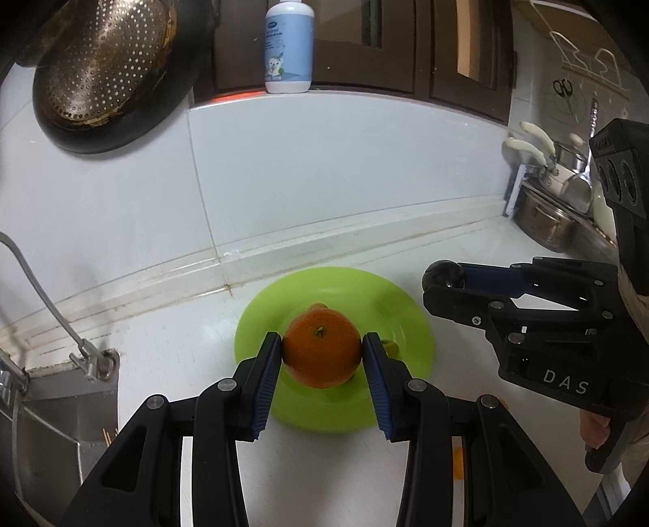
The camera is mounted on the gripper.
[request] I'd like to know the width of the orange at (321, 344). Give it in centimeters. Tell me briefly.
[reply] 3.8 cm, roughly.
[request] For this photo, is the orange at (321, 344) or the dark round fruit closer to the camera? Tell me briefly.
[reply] The orange is closer to the camera.
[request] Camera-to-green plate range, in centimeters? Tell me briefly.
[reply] 31.6 cm or so.
